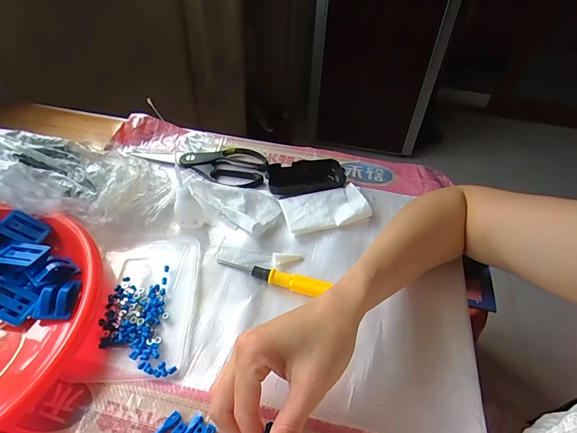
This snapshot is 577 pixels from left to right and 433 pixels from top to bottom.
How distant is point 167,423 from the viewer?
0.985ft

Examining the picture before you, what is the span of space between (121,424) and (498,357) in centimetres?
142.8

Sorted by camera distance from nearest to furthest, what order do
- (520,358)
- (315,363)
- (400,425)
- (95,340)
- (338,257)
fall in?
1. (315,363)
2. (400,425)
3. (95,340)
4. (338,257)
5. (520,358)

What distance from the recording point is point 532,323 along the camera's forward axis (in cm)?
129.9

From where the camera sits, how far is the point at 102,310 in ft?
1.21

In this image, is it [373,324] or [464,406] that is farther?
[373,324]

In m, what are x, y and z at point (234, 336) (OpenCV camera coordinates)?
(-0.054, 0.122, 0.360)

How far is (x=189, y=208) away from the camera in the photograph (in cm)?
43.9

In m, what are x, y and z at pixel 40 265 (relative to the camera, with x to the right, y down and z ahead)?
(-0.265, 0.053, 0.381)

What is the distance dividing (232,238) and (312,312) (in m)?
0.21

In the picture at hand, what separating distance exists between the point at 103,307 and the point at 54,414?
0.10m

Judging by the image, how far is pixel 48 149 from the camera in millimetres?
464

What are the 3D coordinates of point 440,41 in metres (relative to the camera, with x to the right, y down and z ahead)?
(0.877, -1.010, 2.052)

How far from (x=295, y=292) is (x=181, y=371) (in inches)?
5.51

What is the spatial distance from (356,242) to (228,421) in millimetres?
266

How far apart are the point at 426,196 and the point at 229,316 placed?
0.26 meters

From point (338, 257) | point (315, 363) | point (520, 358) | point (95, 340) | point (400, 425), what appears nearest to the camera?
point (315, 363)

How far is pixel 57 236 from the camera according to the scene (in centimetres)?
42.2

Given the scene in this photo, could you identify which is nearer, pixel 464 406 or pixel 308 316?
pixel 308 316

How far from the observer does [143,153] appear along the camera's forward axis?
1.859ft

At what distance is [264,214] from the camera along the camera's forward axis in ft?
1.53

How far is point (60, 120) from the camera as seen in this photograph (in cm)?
64.9

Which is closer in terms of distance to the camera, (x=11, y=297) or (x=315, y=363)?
(x=315, y=363)
